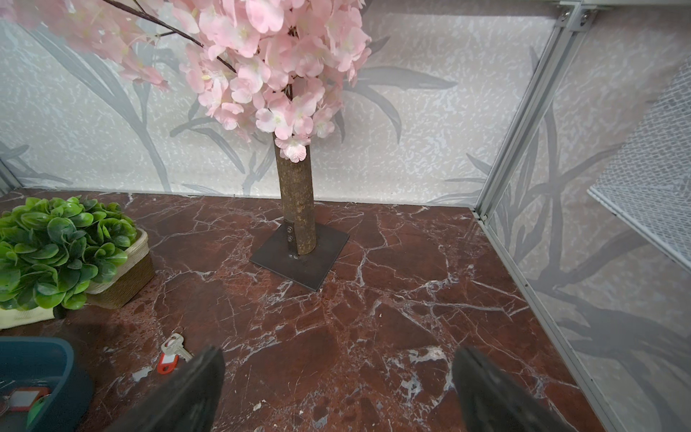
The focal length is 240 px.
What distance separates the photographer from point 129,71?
255 mm

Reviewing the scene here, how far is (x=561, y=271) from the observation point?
16.55 inches

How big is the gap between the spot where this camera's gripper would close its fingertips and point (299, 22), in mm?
242

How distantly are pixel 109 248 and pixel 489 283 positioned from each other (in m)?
0.585

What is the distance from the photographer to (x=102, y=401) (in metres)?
0.285

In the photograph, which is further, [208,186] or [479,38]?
[208,186]

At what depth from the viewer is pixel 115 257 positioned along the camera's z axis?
0.332 metres

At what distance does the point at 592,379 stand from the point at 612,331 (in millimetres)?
78

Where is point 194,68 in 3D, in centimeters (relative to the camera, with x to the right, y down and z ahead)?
(-16.2, -15.7, 27.5)

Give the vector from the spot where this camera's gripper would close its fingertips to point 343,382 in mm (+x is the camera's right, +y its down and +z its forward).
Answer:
(6, 145, 213)

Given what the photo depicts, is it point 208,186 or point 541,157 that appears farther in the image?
point 208,186

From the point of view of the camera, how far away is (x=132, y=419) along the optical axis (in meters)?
0.060

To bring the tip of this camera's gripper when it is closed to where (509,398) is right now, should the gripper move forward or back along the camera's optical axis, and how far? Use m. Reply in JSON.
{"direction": "back", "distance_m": 0.029}

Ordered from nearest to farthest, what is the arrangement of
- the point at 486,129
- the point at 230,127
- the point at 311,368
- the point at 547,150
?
the point at 230,127
the point at 311,368
the point at 547,150
the point at 486,129

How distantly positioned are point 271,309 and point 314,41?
33.3 cm

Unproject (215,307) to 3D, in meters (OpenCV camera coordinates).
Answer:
(-0.190, 0.131, 0.377)

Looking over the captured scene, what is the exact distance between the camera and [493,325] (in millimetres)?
371

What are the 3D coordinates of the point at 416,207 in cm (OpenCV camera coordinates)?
(18.7, -2.2, 57.9)

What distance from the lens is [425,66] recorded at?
1.497 feet

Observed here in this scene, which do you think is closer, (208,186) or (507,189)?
(507,189)

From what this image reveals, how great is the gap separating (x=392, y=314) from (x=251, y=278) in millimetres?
243

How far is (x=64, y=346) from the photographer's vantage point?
0.266 meters

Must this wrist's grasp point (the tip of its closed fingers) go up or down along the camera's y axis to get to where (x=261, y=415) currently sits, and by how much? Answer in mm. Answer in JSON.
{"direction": "down", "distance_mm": 163}

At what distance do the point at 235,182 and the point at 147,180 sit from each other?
8.84 inches

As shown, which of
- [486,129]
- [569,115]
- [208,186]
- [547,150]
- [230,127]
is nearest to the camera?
[230,127]

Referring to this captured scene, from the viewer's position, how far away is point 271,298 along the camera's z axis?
1.289 feet

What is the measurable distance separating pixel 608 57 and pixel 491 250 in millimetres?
322
